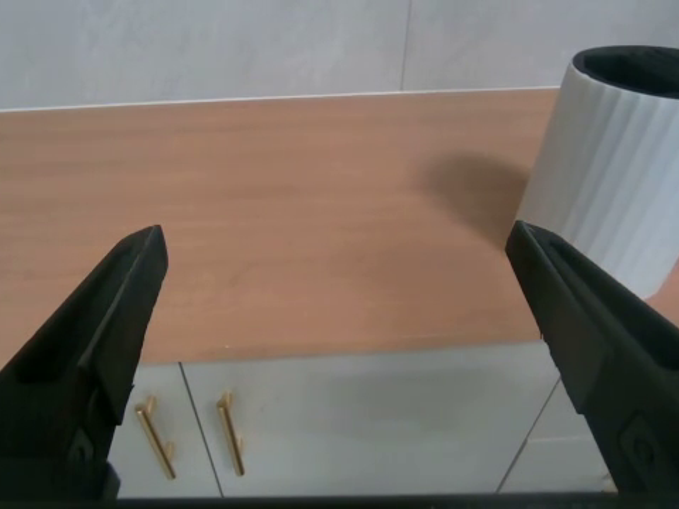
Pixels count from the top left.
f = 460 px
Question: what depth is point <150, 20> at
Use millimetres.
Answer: Approximately 734 millimetres.

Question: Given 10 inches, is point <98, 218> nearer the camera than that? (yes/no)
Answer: No.

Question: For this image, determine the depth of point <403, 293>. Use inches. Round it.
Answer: 18 inches.

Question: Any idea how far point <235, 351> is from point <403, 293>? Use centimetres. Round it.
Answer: Looks like 17 centimetres.

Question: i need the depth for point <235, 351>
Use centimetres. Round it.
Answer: Point <235, 351> sits about 39 centimetres away.

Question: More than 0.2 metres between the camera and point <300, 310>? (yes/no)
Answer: Yes.

